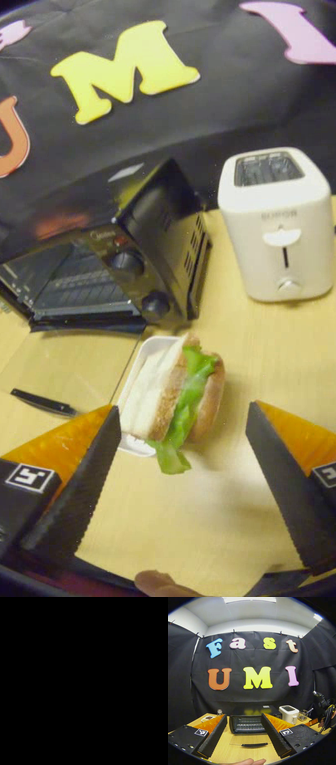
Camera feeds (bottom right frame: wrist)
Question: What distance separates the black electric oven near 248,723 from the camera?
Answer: 485 millimeters

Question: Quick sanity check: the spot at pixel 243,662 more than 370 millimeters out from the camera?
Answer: yes

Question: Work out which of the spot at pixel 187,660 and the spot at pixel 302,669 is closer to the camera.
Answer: the spot at pixel 187,660

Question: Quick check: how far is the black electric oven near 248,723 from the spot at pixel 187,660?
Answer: 1039 millimeters

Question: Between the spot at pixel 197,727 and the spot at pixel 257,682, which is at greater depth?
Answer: the spot at pixel 257,682

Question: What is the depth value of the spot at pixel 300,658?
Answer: 846 millimeters

